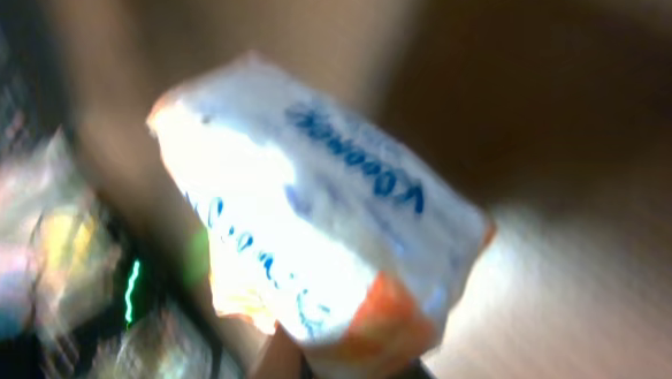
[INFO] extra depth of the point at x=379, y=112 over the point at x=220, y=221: 1.2 inches
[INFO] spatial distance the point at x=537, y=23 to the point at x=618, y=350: 2.9 inches
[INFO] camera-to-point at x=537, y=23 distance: 2.7 inches
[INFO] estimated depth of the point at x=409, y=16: 3.3 inches
